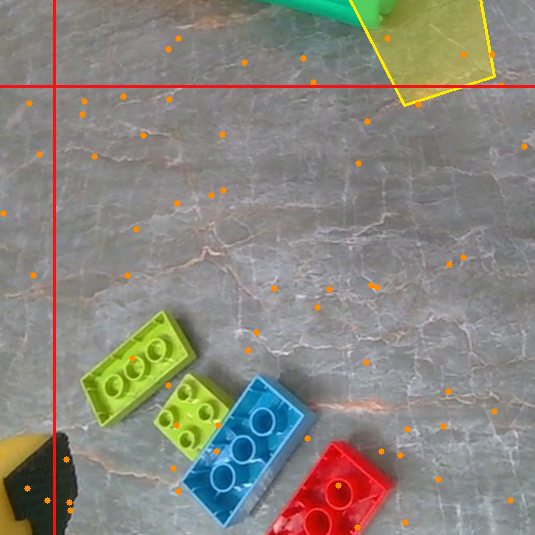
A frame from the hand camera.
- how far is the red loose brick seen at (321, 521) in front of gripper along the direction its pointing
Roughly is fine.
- 0.11m
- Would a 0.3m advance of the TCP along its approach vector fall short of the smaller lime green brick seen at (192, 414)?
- no
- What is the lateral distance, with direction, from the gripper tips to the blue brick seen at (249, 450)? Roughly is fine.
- 0.03m to the left
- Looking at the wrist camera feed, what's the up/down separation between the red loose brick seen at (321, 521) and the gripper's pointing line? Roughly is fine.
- 0.15m down
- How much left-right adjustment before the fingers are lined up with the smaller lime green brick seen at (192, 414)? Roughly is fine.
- 0.06m to the left
